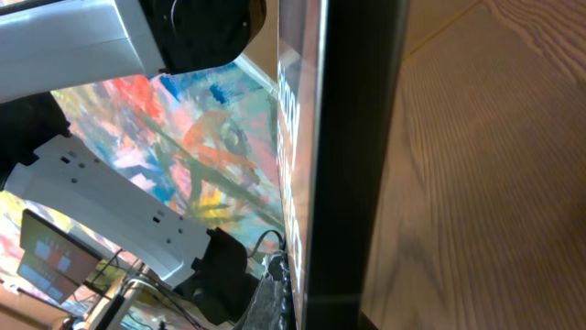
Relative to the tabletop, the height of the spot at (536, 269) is 0 centimetres.
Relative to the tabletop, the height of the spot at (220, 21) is 29 centimetres.
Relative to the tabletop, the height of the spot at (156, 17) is 32 centimetres.
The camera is 27 centimetres above the tabletop.
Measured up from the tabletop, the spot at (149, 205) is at 25 centimetres.
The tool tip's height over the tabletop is 22 centimetres.
